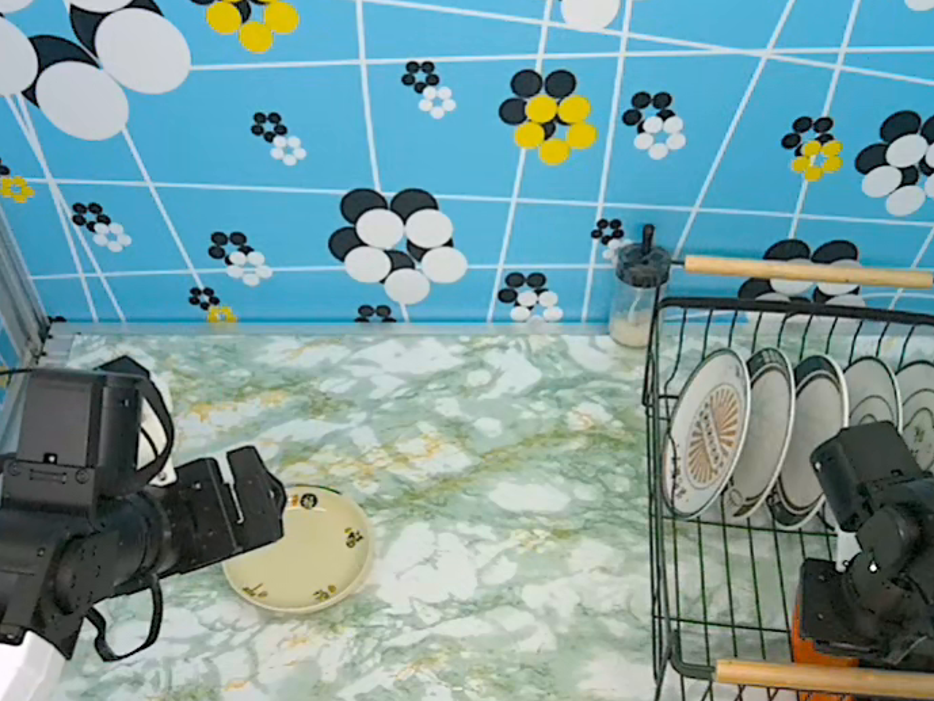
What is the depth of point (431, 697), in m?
0.932
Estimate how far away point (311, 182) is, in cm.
111.0
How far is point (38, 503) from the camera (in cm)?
52.5
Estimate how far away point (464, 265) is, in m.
1.204
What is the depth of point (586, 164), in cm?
108.9
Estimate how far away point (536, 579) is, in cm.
101.2
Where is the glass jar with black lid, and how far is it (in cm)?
(643, 265), 115.3 cm
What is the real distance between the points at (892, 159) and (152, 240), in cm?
84.0
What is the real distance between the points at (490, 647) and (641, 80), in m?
0.594
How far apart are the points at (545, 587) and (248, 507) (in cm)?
43.4
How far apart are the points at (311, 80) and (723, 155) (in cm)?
44.9
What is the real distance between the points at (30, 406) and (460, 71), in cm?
63.7
